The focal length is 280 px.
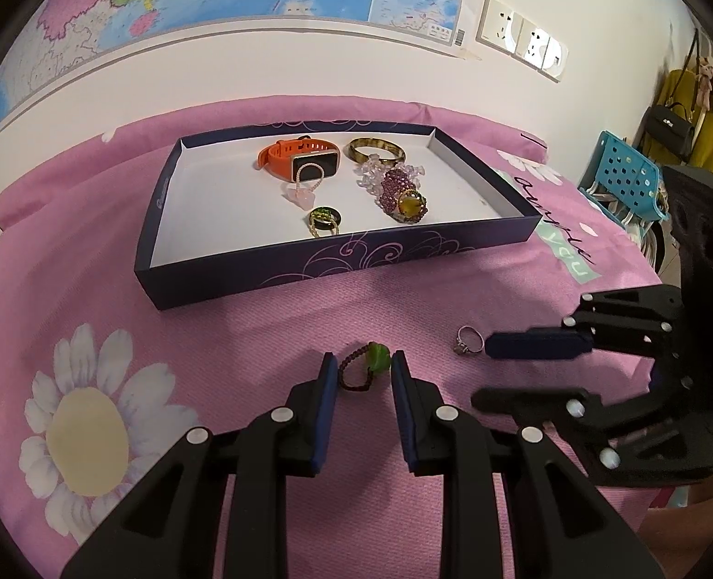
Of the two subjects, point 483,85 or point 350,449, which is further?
point 483,85

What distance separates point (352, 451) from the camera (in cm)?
10.5

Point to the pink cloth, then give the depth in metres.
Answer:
(249, 342), 0.130 metres

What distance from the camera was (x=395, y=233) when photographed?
0.154 m

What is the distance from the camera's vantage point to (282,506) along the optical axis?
51 millimetres

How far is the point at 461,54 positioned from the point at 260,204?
0.384 meters

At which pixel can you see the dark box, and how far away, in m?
[314, 268], 0.154 m

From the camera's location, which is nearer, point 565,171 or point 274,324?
point 274,324

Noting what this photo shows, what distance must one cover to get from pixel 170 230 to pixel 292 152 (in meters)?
0.139

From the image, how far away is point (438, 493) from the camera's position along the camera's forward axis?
0.096 metres

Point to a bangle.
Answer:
(376,149)

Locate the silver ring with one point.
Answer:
(468, 339)

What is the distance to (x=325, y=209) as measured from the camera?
194mm

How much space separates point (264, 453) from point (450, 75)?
1.585ft

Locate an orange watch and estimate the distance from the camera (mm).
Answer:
(299, 161), 206 mm

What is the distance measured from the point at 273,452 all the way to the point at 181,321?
100 millimetres

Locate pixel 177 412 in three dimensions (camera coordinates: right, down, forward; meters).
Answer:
(-0.081, 0.055, 0.100)

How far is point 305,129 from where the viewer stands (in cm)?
25.6

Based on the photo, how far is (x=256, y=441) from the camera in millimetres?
65

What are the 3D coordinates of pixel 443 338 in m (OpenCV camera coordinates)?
(0.048, 0.027, 0.149)

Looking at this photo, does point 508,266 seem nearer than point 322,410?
No

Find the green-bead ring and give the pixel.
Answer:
[365, 366]

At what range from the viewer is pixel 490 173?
0.822ft
